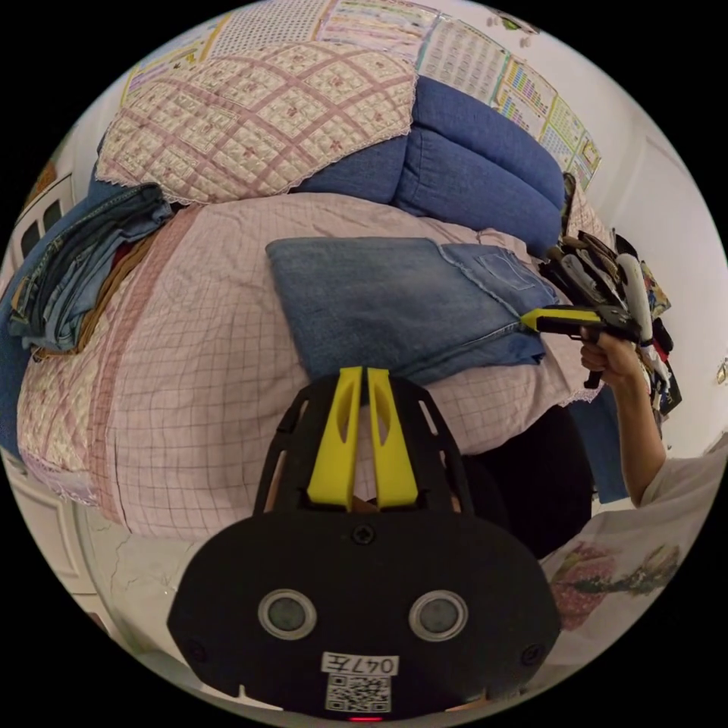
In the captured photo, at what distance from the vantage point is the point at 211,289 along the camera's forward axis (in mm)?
321

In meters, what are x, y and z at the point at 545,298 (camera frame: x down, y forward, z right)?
(-0.267, 0.611, 0.671)

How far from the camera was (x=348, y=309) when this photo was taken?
346 mm

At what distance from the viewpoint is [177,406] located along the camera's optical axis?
0.211 metres

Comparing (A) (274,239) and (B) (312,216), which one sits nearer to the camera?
(A) (274,239)

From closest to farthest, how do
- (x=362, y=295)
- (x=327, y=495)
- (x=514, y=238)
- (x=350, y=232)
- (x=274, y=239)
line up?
1. (x=327, y=495)
2. (x=362, y=295)
3. (x=274, y=239)
4. (x=350, y=232)
5. (x=514, y=238)

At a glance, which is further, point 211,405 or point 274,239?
point 274,239

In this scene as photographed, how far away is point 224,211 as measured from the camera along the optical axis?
0.476 m

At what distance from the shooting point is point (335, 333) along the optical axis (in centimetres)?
31.1

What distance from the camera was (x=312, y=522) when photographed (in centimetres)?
4.9

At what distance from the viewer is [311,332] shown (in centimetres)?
30.0

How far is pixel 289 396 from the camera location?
0.844ft

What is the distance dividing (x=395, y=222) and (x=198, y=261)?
62.9 centimetres

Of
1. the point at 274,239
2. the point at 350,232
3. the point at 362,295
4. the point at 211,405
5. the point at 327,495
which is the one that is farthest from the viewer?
the point at 350,232

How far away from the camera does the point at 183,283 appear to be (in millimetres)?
313

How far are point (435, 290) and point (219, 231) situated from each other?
0.587 metres

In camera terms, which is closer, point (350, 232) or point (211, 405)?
point (211, 405)

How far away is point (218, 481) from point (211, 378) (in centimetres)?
13.3

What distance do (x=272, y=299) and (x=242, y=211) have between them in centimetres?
47.2

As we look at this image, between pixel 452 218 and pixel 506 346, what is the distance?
2.493 ft

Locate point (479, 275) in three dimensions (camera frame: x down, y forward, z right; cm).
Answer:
(-27.5, 54.2, 32.9)

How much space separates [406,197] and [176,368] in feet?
3.244

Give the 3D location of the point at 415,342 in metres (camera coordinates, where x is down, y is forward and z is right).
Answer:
(-0.044, 0.344, 0.080)
